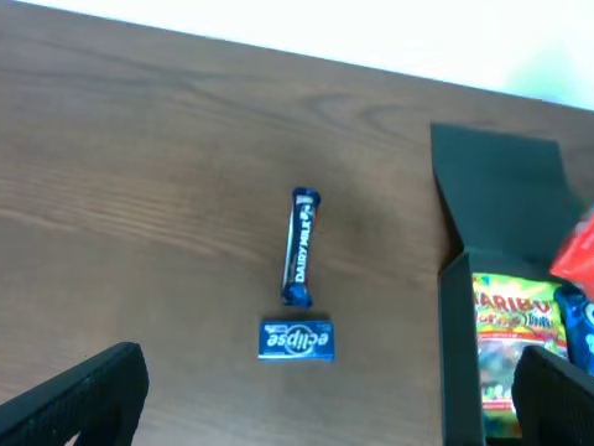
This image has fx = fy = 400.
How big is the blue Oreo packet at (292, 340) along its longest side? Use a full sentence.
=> In the real world, the longest dimension of the blue Oreo packet at (292, 340) is about 0.075 m.
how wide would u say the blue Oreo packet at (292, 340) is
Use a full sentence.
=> The true width of the blue Oreo packet at (292, 340) is 0.038 m.
